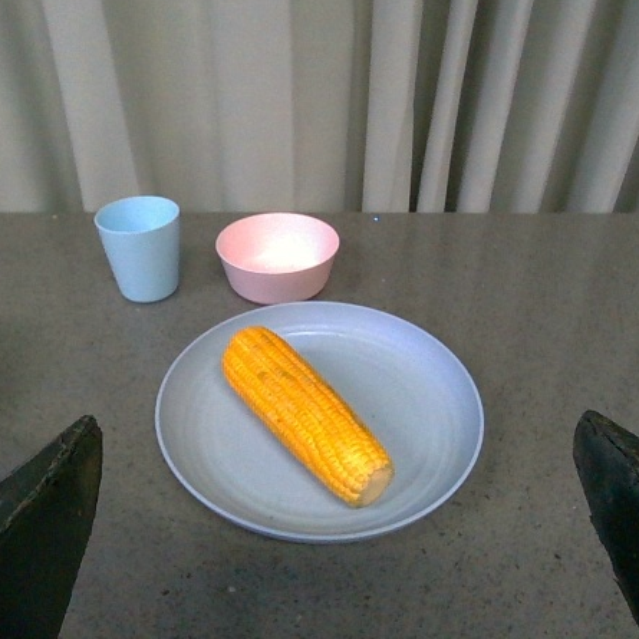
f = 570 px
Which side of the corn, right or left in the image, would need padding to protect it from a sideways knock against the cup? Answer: left
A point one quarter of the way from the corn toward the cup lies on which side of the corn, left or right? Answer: left
